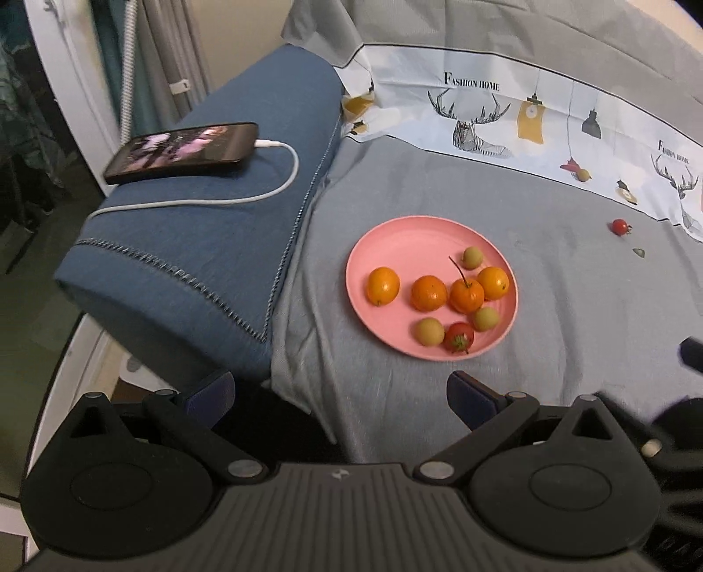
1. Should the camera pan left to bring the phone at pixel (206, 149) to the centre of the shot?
yes
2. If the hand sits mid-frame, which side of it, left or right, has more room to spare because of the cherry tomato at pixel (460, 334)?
left
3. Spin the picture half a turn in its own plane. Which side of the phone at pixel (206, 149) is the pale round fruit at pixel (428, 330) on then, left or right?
left
